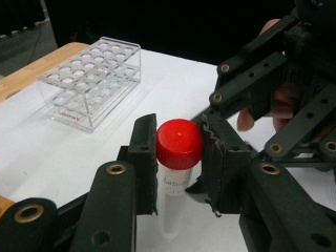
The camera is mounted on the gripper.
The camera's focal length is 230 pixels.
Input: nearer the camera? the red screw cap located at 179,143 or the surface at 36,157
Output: red screw cap located at 179,143
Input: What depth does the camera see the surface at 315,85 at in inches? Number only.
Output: 5.2
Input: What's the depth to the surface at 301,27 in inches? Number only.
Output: 5.4
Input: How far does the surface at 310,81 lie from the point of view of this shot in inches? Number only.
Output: 5.4
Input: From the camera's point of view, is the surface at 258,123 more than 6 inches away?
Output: Yes
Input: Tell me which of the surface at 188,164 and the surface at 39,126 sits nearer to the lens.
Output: surface at 188,164
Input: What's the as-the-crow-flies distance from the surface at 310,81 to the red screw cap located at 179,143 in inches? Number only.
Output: 3.8
